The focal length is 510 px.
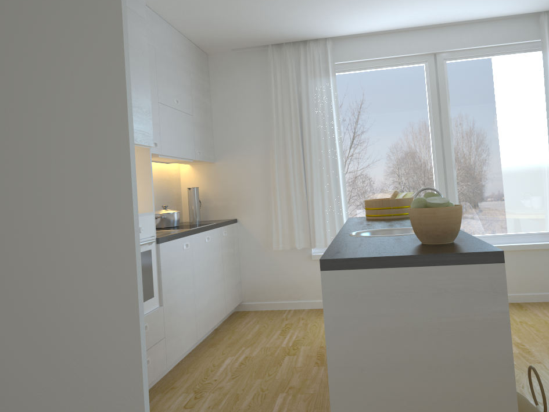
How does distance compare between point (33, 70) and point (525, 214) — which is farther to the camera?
point (525, 214)

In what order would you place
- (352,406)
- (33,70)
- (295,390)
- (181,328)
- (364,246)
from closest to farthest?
(33,70)
(352,406)
(364,246)
(295,390)
(181,328)

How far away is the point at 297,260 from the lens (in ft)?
17.3

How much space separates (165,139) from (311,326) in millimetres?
2047

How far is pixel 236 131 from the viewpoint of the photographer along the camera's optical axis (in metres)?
5.34

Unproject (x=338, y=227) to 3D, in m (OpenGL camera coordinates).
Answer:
(0.63, -0.21, -5.12)

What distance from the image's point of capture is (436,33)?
4.94 metres

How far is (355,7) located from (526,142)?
2.15 metres

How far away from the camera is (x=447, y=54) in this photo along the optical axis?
16.3 feet

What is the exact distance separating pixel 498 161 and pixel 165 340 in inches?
139

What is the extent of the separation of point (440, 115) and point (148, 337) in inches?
138

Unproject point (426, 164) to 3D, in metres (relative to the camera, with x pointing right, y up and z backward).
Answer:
(1.51, 0.41, -5.09)

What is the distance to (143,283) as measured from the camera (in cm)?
320

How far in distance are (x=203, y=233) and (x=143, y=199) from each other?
98 cm

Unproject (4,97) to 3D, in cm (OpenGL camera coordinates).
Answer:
(-52, 21, -99)

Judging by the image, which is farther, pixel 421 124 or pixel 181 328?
pixel 421 124

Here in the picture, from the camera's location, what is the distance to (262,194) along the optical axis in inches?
209

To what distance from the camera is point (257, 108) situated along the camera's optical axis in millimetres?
5293

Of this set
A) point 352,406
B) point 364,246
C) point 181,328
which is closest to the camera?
point 352,406

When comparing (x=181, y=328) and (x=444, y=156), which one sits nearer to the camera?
(x=181, y=328)

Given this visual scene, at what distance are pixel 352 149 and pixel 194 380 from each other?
2.79m

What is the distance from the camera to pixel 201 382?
3420 millimetres

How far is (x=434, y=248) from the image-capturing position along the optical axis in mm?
1859
